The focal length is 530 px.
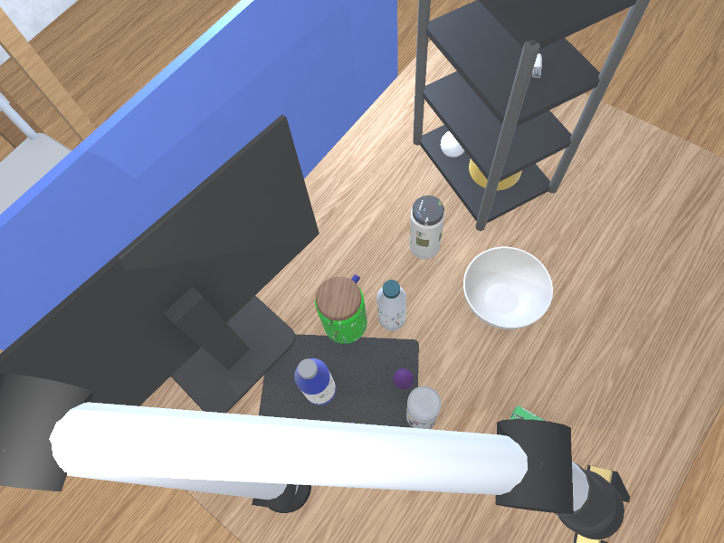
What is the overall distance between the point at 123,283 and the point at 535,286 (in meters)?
0.724

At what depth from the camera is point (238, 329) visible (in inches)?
41.01

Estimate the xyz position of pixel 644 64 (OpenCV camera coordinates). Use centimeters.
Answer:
(121.1, -88.5, 228.7)

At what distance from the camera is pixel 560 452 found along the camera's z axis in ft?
1.478

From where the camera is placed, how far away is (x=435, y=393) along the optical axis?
846 mm

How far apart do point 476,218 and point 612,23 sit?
185.6 centimetres

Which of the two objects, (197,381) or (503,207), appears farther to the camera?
(503,207)

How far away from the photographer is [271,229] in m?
0.860

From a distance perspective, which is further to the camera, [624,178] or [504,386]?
[624,178]

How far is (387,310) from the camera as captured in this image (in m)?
0.936

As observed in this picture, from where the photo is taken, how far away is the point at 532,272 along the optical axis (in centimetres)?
102.5

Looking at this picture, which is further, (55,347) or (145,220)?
(145,220)

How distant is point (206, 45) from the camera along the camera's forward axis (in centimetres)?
94.9

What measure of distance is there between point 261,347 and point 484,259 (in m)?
0.461

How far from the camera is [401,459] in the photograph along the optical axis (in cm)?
42.1

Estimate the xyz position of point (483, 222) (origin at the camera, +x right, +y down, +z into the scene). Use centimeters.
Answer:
(24.5, -9.9, 107.6)

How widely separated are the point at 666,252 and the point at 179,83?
98.2 centimetres
